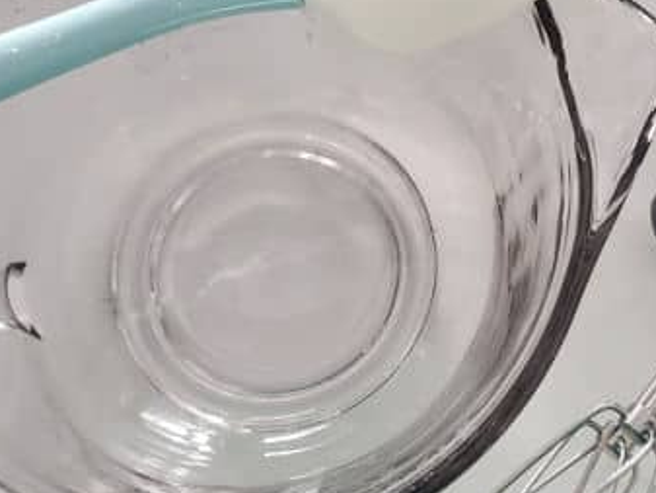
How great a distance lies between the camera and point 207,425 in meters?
0.50

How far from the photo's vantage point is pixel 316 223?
1.70ft

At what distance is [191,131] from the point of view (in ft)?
1.70

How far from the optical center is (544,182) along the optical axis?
1.37ft

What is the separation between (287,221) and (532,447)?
0.14 m

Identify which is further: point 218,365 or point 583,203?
point 218,365

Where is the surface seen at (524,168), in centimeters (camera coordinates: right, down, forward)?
(7, -3, 43)

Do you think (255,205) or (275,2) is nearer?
(275,2)

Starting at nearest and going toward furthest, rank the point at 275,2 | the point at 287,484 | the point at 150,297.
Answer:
the point at 275,2, the point at 287,484, the point at 150,297

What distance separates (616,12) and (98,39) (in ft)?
0.56

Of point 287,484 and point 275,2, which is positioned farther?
point 287,484

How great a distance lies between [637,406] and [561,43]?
0.40 ft

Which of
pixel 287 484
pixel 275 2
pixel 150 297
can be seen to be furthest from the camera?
pixel 150 297

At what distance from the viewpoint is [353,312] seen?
503 mm

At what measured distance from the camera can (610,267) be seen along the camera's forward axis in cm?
48

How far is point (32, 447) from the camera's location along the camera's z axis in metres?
0.44

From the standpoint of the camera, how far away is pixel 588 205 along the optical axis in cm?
37

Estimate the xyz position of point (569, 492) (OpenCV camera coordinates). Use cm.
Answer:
(9, 9, 47)

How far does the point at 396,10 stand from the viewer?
36 centimetres

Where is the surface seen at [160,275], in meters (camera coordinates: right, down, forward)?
(-0.07, 0.01, 0.52)

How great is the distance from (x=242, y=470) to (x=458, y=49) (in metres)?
0.17

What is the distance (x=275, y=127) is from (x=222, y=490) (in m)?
0.15

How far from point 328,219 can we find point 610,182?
163 mm
